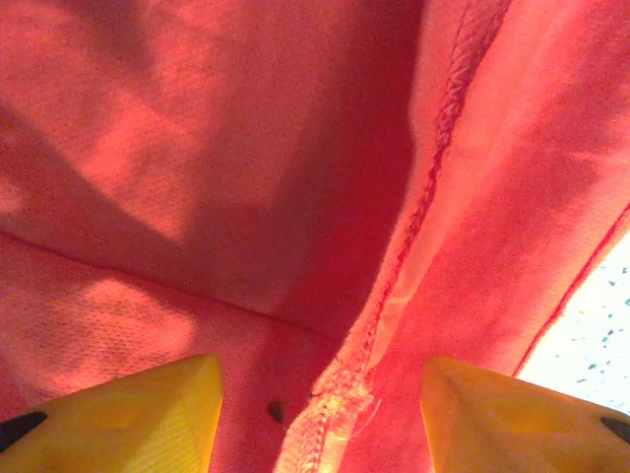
Question: I need to know if the spot at 253,130 is closer than 5.5 centimeters to the camera.
Answer: No.

Question: Based on this photo, what's the distance between the spot at 245,271 and the spot at 253,130?
Answer: Roughly 3.7 centimeters.

Question: From the camera, how far is the spot at 149,259?
Answer: Roughly 9.9 centimeters.

Question: For this image, determine the depth of the spot at 245,271.
Answer: Roughly 10.2 centimeters.

Question: How far away does the spot at 109,251 sit from the point where this was shot?
Answer: Roughly 9.8 centimeters.

